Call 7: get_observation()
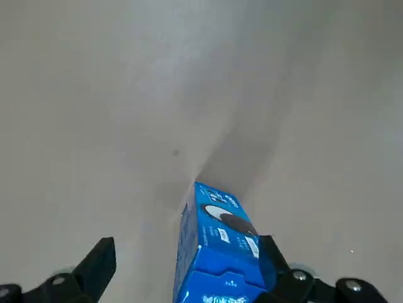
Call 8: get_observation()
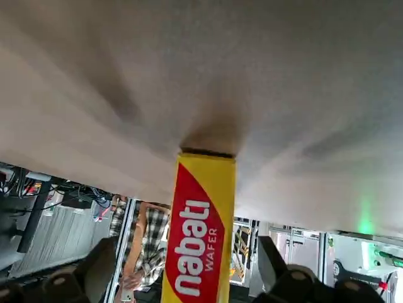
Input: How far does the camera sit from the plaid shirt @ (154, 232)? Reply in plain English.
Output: The distance from the camera to the plaid shirt @ (154, 232) comes out to 1.99 m.
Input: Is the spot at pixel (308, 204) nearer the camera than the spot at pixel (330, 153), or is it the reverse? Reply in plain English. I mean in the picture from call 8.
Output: Of the spot at pixel (308, 204) and the spot at pixel (330, 153), the shallower in depth is the spot at pixel (330, 153).
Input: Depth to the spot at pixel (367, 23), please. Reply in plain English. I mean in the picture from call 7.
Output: The spot at pixel (367, 23) sits 0.33 m from the camera.
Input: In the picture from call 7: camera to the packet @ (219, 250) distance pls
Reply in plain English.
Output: The packet @ (219, 250) sits 0.16 m from the camera.
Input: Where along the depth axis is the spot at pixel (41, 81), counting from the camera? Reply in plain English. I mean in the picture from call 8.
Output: Along the camera's viewing axis, the spot at pixel (41, 81) is 0.09 m out.
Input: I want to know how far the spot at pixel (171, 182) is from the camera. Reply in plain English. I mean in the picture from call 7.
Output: The range from the camera to the spot at pixel (171, 182) is 0.33 m.
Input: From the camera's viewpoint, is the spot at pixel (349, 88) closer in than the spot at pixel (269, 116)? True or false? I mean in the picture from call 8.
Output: True
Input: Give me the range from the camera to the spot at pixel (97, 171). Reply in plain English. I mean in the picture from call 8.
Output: The spot at pixel (97, 171) lies at roughly 0.39 m from the camera.
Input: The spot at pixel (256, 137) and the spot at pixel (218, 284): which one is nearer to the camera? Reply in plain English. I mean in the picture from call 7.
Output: Between the spot at pixel (256, 137) and the spot at pixel (218, 284), the one that comes first in depth is the spot at pixel (218, 284).
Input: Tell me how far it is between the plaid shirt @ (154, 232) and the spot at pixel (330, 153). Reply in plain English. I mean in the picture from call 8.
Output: distance from the plaid shirt @ (154, 232) to the spot at pixel (330, 153) is roughly 2.04 m
